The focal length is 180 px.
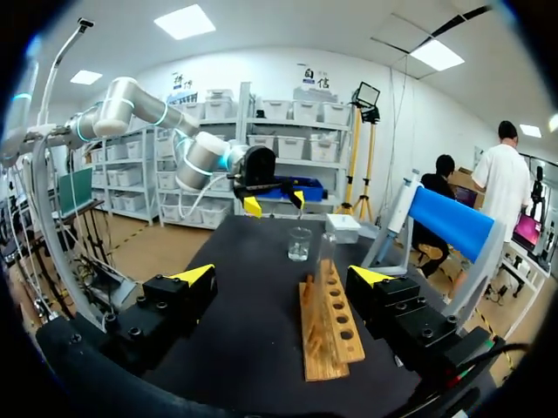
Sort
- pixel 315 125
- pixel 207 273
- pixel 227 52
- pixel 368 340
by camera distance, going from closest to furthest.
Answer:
pixel 207 273
pixel 368 340
pixel 315 125
pixel 227 52

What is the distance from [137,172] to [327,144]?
2.792 meters

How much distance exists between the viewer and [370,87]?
1387mm

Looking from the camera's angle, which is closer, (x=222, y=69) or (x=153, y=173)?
(x=222, y=69)

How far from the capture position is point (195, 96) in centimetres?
213.7

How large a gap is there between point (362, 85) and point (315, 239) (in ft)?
5.115

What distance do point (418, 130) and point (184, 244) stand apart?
3.653 metres

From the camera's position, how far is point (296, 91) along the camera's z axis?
2.104 metres

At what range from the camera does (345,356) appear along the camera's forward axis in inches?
6.30

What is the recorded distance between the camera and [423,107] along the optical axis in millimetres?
2020

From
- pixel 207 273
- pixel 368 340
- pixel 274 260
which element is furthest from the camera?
pixel 274 260

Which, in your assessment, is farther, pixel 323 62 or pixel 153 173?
pixel 153 173

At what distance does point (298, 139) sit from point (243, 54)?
164.8cm

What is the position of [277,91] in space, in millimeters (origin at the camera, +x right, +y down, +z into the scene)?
(-66, -1499, 2115)

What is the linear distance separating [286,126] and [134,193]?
8.490ft

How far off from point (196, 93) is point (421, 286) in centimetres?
303.7

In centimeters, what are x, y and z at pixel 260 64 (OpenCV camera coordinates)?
(-30.9, -192.2, 199.7)

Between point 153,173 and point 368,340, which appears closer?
point 368,340

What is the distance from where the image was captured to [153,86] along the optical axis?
6.734ft

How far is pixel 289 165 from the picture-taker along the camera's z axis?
2418 millimetres

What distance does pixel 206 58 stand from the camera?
1948 millimetres

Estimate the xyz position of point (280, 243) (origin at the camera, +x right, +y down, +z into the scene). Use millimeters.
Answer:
(-8, 134, 618)

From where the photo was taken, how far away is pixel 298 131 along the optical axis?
2.149 m
